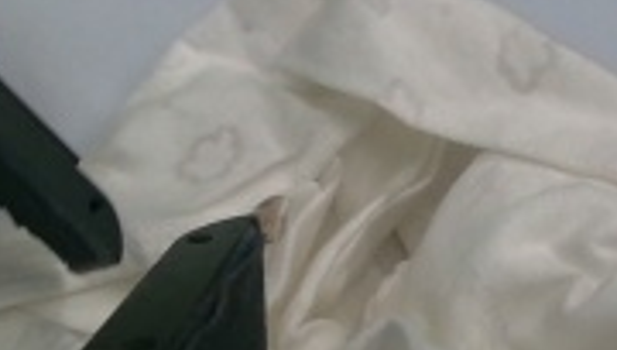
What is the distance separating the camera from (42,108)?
215 millimetres

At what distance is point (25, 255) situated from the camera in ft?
0.586

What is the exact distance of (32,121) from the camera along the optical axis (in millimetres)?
150

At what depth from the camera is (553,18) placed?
29.4 cm

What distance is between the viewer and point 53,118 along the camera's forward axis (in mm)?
213

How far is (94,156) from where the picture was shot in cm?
20.4

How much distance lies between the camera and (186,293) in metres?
0.082

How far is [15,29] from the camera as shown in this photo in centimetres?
23.5

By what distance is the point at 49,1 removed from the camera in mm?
245
